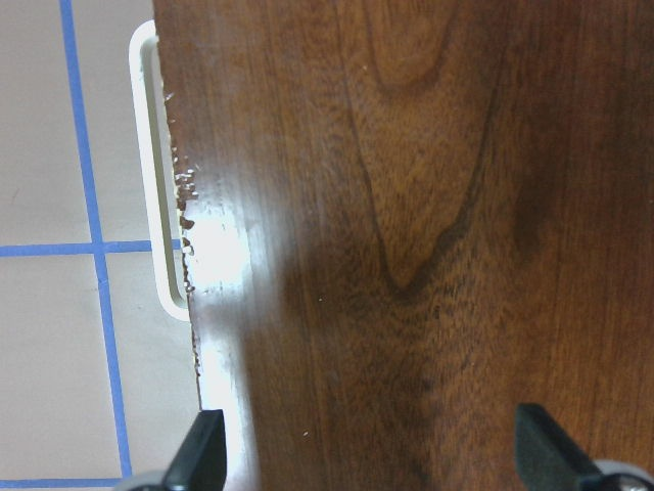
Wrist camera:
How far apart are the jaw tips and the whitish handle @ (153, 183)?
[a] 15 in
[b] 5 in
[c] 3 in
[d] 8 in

d

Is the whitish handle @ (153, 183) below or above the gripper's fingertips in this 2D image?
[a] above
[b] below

a

